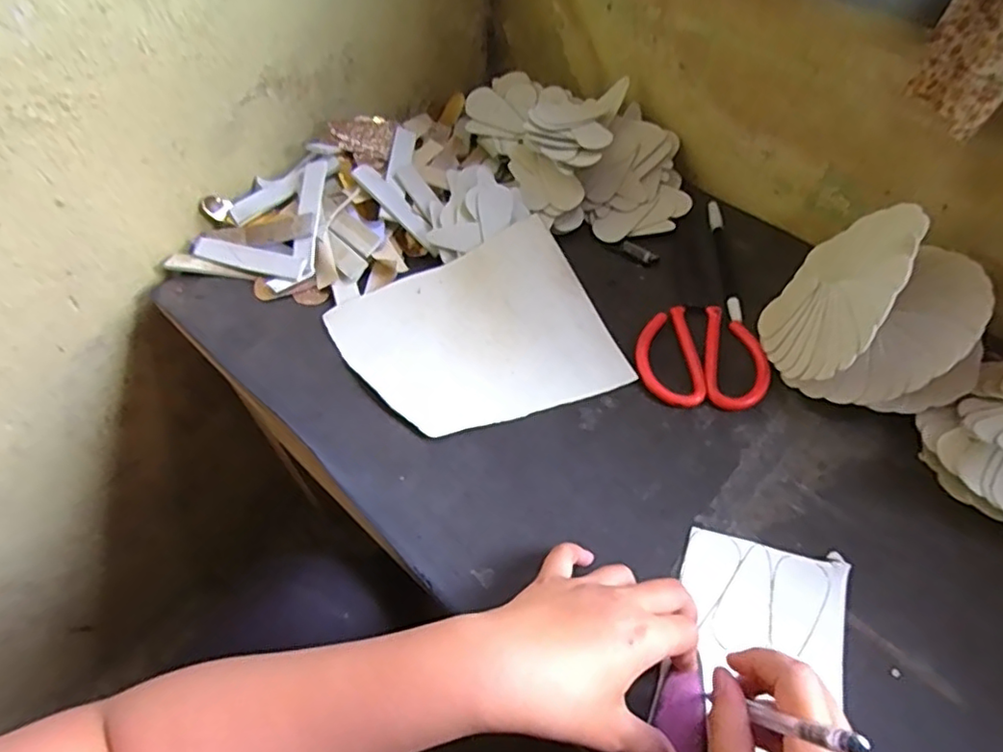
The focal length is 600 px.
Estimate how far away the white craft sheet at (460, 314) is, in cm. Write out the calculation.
Edge pixels: (350, 368), (571, 267)
True size ≈ 19.0 cm
Size in the image = √((571 - 350)² + (368 - 267)²) = 243 px
Depth = focal length × true size / size in the image = 600 × 19.0 / 243 = 46.9 cm
